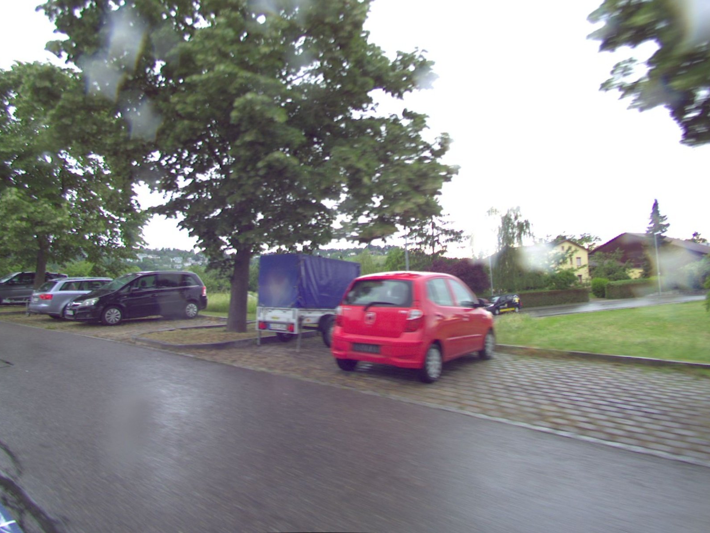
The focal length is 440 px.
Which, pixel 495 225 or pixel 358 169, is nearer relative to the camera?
pixel 358 169

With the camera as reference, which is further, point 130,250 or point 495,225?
point 495,225

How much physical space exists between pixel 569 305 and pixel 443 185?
5056 cm

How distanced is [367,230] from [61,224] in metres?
12.3

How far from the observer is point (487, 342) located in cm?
796

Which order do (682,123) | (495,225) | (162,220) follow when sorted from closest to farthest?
(682,123) < (162,220) < (495,225)

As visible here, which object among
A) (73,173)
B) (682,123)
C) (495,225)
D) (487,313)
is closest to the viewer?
(682,123)

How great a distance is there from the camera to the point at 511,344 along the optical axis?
9.41m

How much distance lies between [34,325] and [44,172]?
8016mm

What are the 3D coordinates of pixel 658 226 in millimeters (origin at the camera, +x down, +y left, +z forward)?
(-5352, -41061, 63541)

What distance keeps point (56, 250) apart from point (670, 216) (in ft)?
236

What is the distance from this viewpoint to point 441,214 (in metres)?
9.85

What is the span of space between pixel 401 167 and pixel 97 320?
9.85m

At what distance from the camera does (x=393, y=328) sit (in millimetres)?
6055

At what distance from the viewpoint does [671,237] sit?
6307cm

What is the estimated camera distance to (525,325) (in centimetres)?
1146

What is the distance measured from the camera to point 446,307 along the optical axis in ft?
21.5

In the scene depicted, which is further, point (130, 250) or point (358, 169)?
point (130, 250)

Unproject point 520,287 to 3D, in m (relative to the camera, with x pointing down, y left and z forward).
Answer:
(2.27, -18.59, 51.63)

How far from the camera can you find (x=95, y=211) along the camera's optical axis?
19106 mm

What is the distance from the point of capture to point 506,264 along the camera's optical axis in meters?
50.9

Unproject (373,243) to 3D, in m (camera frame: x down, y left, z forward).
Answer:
(-0.39, -0.31, 7.79)

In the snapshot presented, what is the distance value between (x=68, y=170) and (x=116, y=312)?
9142 millimetres
